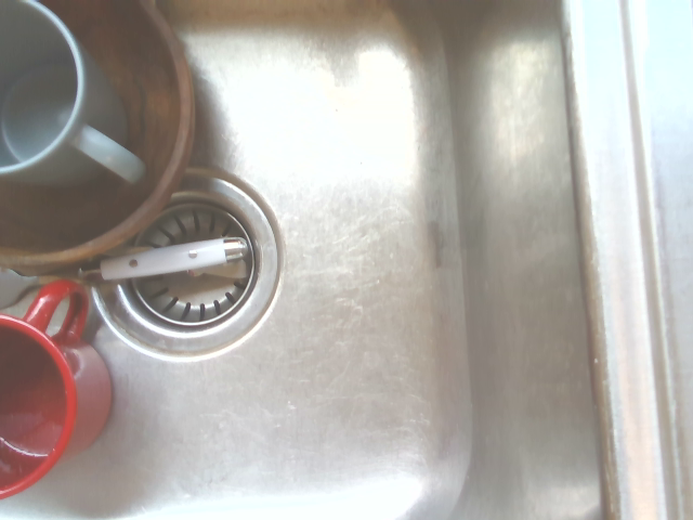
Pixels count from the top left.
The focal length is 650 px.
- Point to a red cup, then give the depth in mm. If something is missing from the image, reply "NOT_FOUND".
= 33,412, 397mm
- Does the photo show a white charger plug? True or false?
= False.
